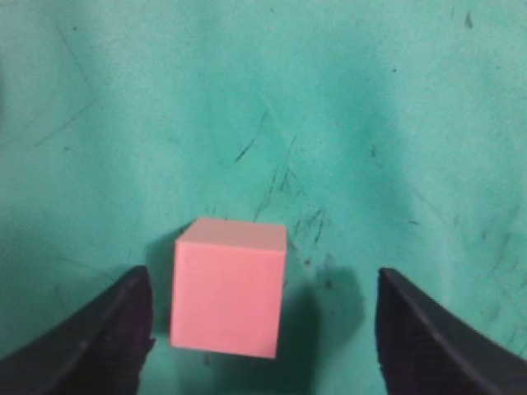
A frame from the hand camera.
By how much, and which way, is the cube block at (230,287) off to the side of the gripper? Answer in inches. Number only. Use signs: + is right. -0.4
